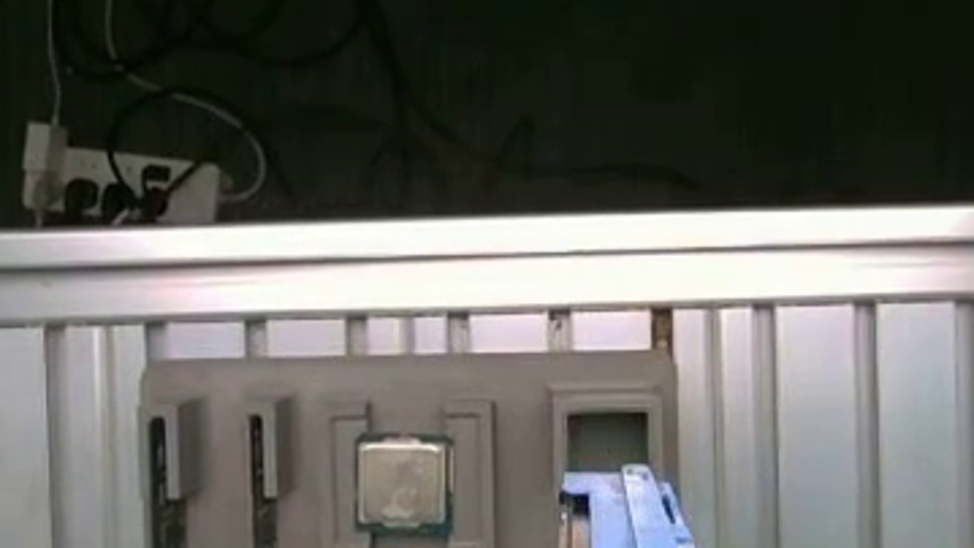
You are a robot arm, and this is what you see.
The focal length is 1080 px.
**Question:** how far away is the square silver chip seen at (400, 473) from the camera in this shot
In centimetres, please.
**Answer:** 39.9 cm.

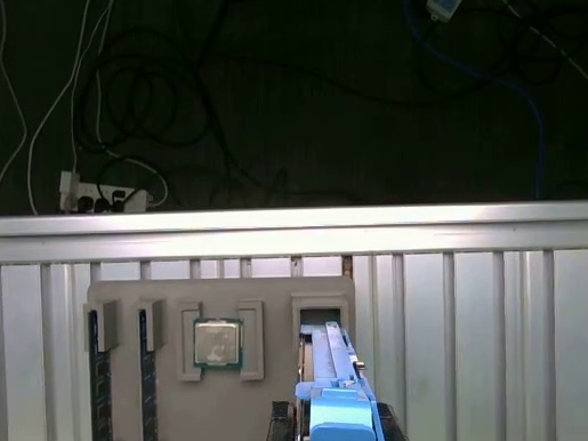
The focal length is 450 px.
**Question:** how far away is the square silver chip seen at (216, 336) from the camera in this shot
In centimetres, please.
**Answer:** 33.4 cm.

